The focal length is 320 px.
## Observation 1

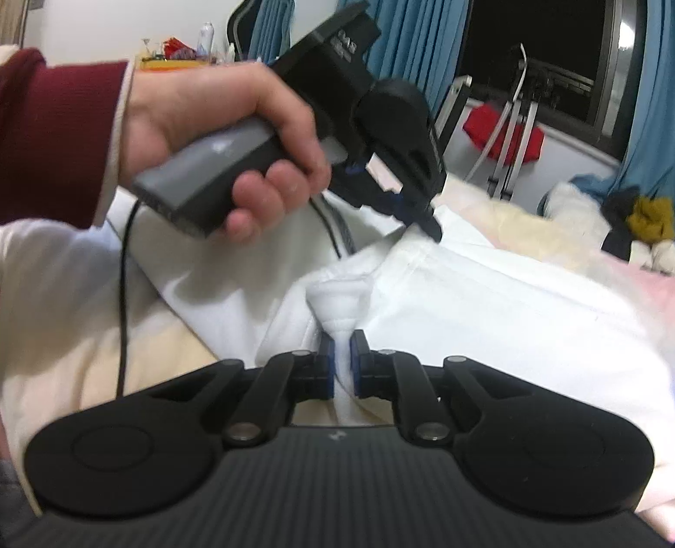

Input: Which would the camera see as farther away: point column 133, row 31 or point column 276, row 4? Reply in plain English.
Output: Point column 276, row 4 is the farther one.
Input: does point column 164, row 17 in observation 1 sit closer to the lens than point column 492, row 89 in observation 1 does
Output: yes
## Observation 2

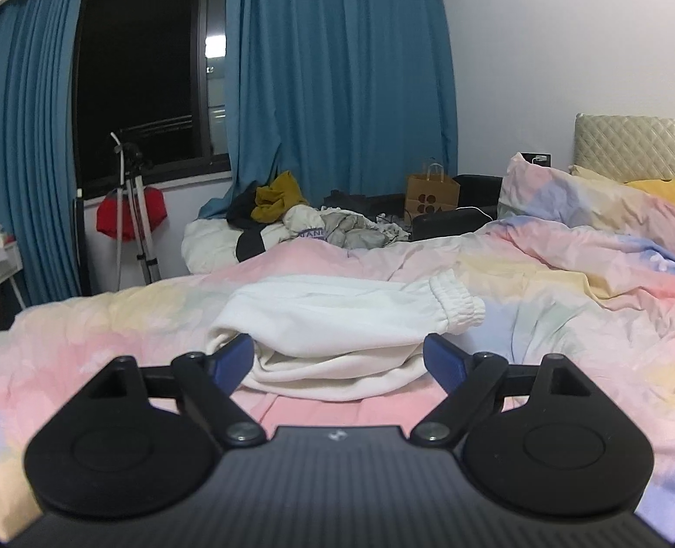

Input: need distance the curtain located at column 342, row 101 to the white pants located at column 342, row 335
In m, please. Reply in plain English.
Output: About 1.50 m apart.
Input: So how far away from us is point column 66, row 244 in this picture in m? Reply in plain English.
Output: The depth is 1.21 m.
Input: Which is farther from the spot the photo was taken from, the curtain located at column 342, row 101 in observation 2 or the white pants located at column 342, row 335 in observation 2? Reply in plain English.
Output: The curtain is further away.
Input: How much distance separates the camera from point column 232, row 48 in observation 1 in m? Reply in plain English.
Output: 1.28 m from the camera.
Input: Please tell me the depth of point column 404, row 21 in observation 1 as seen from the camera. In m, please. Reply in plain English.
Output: Its depth is about 1.25 m.
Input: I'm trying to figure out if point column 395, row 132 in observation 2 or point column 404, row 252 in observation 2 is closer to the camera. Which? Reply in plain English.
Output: Looks like point column 404, row 252 in observation 2.
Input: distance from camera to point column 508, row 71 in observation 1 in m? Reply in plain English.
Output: It's roughly 1.25 m from the lens.
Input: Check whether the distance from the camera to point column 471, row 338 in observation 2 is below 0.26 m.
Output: no
